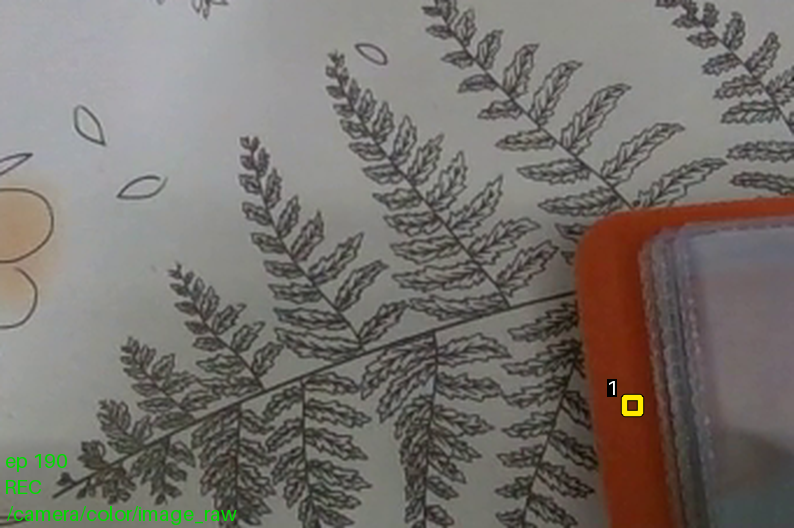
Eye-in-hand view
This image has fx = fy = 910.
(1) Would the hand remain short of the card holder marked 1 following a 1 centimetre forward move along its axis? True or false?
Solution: true
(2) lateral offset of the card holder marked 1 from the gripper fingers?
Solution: Looks like 3.3 centimetres to the right.
